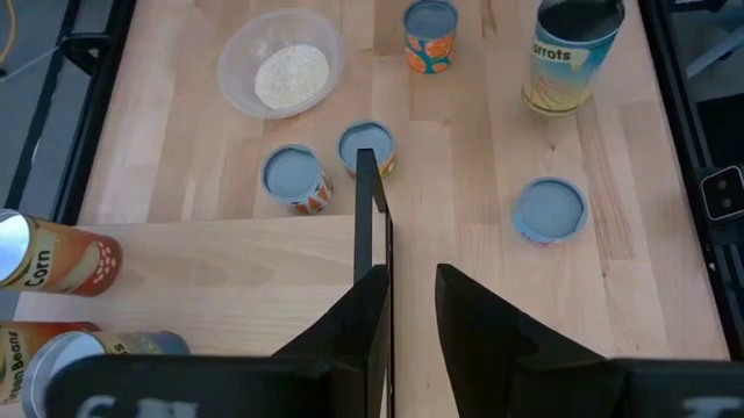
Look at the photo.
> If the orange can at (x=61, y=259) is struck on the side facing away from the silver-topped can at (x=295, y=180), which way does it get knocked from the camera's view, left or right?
right
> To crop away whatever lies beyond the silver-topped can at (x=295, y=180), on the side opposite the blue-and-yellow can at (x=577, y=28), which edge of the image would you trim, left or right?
left
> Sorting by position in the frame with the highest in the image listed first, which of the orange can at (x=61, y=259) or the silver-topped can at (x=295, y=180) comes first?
the silver-topped can
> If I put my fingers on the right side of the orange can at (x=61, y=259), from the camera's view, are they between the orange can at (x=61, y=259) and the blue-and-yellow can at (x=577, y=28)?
yes
